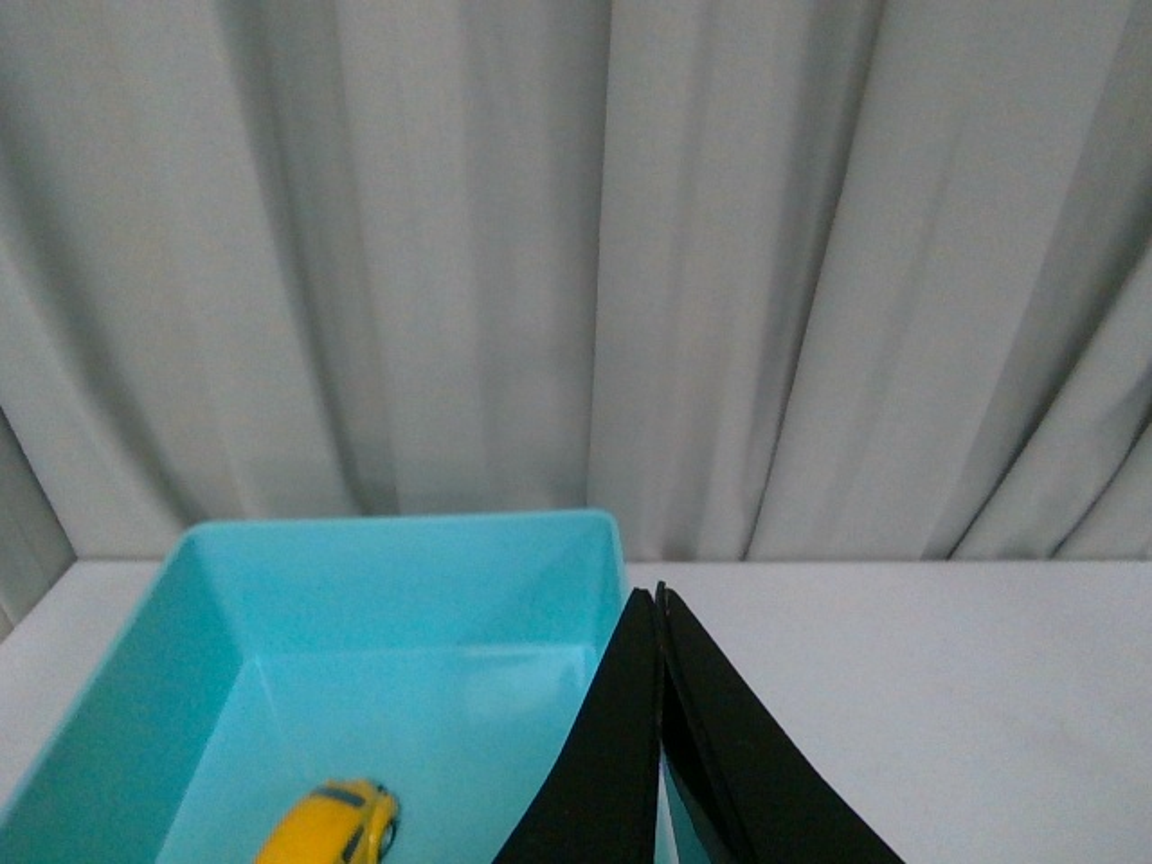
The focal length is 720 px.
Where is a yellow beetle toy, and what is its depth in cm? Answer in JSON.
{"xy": [333, 830], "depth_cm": 31.2}
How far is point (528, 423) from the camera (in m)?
0.451
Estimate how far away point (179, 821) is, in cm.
35.6
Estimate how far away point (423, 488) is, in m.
0.476
